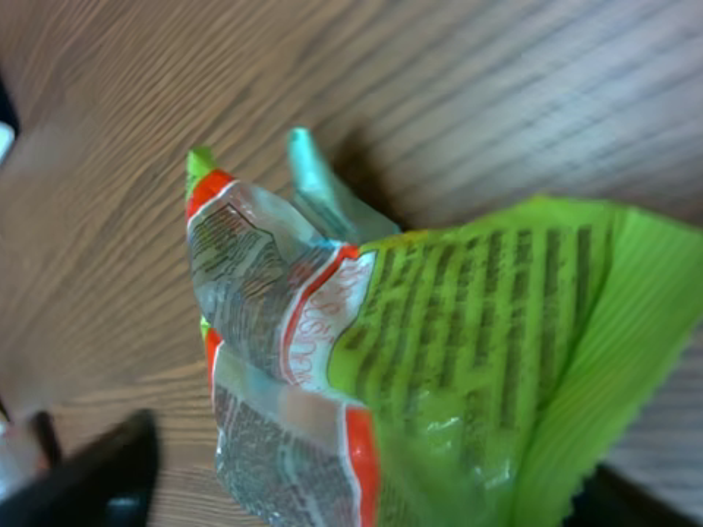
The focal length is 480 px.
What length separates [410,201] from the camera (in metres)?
0.19

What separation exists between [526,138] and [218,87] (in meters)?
0.15

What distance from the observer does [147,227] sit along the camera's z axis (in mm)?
291

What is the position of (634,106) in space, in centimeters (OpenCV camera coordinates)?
(8.3, -4.6, 14.2)

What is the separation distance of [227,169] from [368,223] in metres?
0.10

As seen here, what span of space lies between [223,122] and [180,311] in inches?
4.83

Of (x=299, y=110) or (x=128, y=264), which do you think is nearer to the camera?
(x=299, y=110)

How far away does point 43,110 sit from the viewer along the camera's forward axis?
331 mm

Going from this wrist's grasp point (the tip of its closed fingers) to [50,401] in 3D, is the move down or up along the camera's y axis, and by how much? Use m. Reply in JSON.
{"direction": "down", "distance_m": 0.100}

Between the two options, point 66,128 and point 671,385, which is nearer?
point 671,385

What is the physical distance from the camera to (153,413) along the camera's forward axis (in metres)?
0.34

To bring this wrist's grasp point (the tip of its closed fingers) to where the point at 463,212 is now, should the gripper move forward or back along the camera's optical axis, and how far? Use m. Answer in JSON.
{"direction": "forward", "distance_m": 0.083}

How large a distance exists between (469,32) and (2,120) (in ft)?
1.18

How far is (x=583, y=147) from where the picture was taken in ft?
0.50

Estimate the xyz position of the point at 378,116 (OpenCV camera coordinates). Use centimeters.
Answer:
(1.1, -5.8, 18.8)

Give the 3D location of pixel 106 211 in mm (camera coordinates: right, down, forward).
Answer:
(-166, -35, 314)

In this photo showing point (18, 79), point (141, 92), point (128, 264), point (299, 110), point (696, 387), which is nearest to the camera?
point (696, 387)

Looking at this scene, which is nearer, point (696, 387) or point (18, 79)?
point (696, 387)

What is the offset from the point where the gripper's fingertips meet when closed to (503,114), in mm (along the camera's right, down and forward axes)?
(56, -85, 68)

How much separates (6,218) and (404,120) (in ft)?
1.31

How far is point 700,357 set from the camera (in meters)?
0.15

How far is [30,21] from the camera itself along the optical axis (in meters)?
0.32

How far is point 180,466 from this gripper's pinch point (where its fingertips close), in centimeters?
28.8

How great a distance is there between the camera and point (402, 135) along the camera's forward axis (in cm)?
18.4

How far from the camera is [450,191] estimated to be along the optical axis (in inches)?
7.05

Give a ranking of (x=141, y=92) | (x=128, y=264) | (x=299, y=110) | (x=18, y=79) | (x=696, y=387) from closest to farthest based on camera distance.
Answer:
(x=696, y=387), (x=299, y=110), (x=141, y=92), (x=128, y=264), (x=18, y=79)

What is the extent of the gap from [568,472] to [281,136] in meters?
0.18
